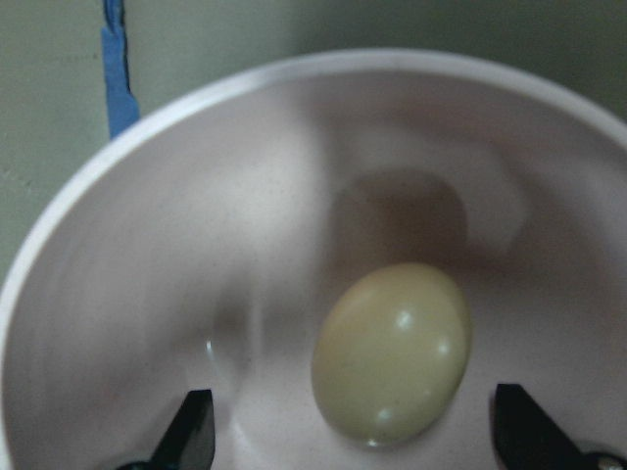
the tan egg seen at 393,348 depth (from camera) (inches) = 5.0
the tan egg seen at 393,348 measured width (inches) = 1.7
